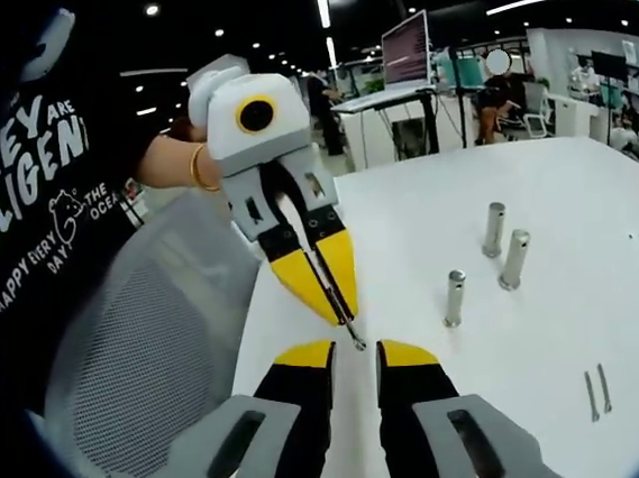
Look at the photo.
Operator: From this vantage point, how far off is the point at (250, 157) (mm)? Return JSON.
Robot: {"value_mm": 158}
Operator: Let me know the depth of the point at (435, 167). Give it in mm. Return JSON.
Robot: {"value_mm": 472}
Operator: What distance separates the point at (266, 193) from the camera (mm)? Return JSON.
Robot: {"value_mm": 163}
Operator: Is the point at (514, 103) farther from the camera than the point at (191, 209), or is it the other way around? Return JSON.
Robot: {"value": "point at (514, 103)"}
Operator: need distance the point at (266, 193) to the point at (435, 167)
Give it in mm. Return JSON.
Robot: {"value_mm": 446}
